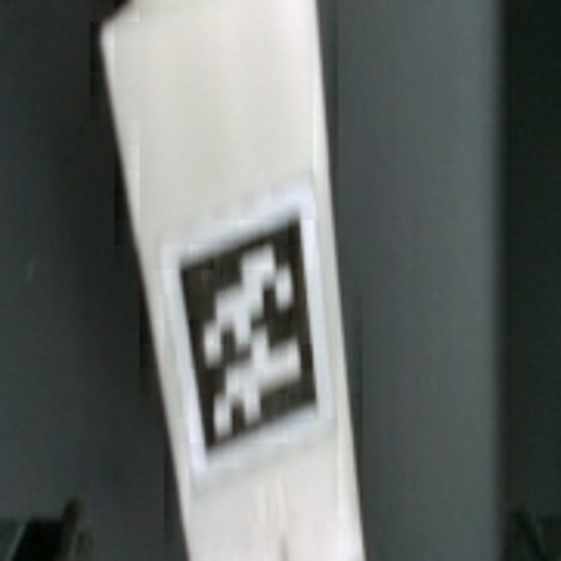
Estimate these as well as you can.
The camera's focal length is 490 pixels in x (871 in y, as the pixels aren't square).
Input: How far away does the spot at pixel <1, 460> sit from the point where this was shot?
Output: 109 millimeters
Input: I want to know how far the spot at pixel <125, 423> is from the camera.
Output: 112 millimeters
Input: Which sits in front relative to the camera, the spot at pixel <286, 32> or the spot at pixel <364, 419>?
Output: The spot at pixel <286, 32>
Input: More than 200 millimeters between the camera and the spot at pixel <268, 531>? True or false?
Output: False
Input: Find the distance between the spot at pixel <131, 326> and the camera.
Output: 108 millimeters
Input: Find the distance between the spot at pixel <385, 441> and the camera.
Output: 124 millimeters
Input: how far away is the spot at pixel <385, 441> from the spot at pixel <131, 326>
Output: 64 millimeters
